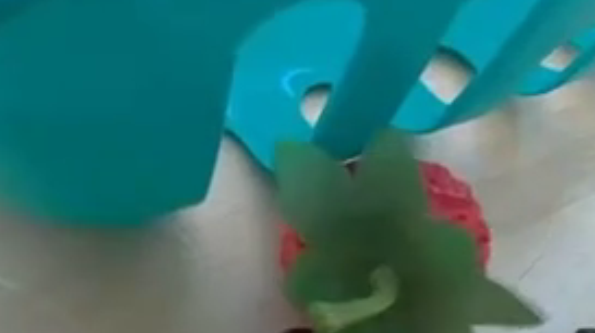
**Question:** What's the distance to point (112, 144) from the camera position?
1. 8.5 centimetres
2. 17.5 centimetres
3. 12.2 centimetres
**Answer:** 1

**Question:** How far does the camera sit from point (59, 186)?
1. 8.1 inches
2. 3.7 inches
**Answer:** 2

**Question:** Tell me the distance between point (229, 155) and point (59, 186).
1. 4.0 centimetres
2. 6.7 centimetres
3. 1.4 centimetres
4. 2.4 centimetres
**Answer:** 1

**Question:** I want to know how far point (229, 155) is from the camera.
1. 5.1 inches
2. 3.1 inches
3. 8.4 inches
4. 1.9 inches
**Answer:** 1

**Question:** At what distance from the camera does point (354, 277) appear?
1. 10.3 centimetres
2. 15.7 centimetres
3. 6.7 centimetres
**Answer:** 1

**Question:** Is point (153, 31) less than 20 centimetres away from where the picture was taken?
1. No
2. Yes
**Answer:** 2

